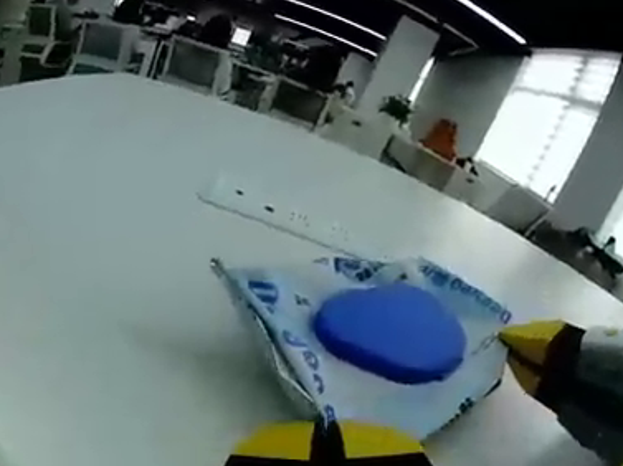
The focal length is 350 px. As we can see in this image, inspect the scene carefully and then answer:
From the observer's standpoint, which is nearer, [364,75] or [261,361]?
[261,361]

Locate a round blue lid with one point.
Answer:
(389,332)

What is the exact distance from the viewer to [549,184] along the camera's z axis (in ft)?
9.27

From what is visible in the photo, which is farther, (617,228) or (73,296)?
(617,228)

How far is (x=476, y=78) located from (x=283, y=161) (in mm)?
5475

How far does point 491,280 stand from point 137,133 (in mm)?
516

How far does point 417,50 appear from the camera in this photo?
5.32 metres

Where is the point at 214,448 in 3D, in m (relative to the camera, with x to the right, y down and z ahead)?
(-0.040, 0.084, 0.115)

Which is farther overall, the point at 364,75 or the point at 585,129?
the point at 364,75

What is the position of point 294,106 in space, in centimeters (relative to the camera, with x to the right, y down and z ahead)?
(-14.1, -101.0, 266.9)

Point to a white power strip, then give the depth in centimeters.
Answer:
(278,207), 35.9 centimeters

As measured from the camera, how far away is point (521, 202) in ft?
7.18

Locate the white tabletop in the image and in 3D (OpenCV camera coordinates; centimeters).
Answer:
[93, 194], at (-17.3, -3.3, 23.7)

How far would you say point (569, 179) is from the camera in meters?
2.51

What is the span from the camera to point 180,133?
1.518 ft

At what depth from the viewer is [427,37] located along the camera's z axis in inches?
205.82

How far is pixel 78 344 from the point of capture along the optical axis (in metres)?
0.13

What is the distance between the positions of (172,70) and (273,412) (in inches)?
109.39

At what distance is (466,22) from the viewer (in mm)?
4381

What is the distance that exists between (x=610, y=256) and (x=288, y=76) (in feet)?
8.59
